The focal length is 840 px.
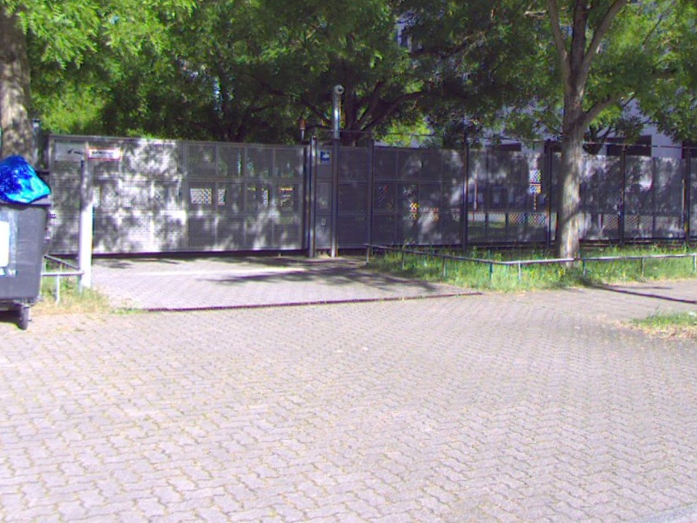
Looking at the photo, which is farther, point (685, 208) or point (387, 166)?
point (685, 208)

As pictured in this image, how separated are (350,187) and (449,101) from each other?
747 cm

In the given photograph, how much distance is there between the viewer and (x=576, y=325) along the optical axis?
9.10m

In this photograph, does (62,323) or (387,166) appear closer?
(62,323)

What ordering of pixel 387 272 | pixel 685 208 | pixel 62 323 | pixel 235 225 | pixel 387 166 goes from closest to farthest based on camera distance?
1. pixel 62 323
2. pixel 387 272
3. pixel 235 225
4. pixel 387 166
5. pixel 685 208

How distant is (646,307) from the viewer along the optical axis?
32.4 feet

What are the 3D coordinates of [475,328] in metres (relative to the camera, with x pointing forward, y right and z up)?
(8.78, 1.32, -0.66)

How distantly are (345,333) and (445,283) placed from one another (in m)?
4.07

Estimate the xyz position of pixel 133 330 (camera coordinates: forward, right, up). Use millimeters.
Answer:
(8205, -2048, -619)

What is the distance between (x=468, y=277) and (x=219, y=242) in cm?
574

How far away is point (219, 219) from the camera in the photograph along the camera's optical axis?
54.0 ft

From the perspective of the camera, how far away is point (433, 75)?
2081 cm

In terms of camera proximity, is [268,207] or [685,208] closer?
[268,207]

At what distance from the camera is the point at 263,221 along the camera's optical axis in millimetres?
16939

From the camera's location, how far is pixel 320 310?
9.77 metres

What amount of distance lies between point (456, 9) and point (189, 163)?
6.96 meters

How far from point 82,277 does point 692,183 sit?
17.4 meters

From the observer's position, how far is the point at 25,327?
8.16m

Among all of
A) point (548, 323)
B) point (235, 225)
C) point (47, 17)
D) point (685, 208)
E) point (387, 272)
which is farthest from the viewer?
point (685, 208)

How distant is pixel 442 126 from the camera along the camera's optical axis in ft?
81.4

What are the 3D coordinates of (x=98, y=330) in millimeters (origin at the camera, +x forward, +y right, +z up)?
(8136, -2362, -616)

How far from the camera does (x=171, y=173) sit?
1589 cm

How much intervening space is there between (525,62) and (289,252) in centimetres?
667
